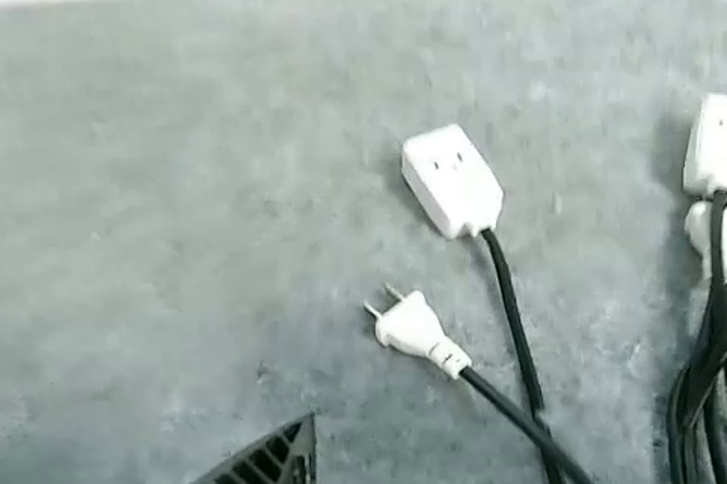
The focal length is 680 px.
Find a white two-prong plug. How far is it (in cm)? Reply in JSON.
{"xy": [409, 327], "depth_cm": 26.9}
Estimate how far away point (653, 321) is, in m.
0.274
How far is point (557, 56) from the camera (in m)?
0.367
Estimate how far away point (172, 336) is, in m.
0.289
